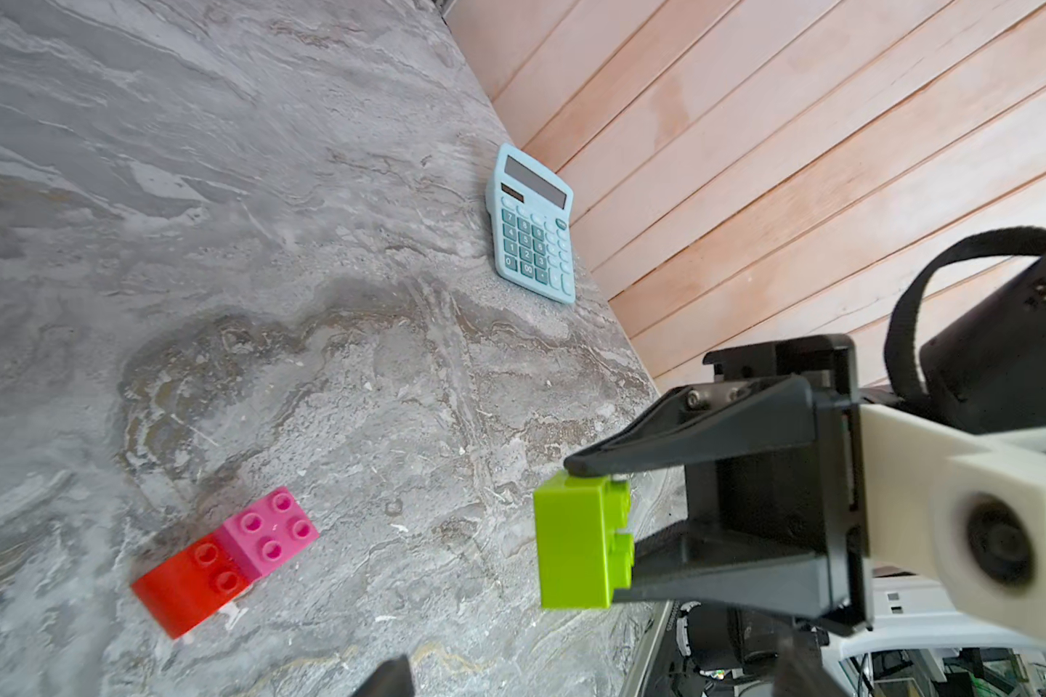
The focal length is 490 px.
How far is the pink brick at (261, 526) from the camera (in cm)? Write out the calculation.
True span ≈ 3.1 cm
Edge pixels: (247, 507), (286, 561)
Apparent span = sqrt((286 - 247)^2 + (561 - 507)^2) = 67 px
Depth = focal length * true span / apparent span = 490 * 3.1 / 67 = 22.7 cm
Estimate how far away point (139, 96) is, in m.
0.305
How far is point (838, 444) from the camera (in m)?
0.159
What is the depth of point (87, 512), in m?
0.225
